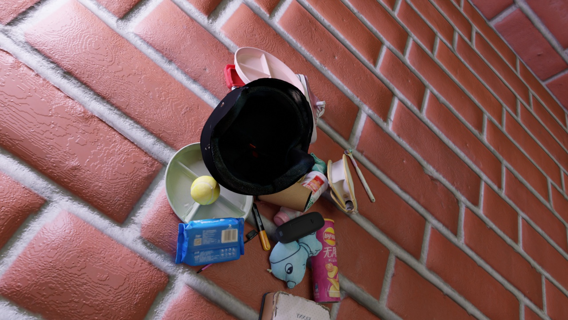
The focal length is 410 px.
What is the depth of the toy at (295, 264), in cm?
101.9
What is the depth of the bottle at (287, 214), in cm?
110.1
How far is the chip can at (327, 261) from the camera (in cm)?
106.5
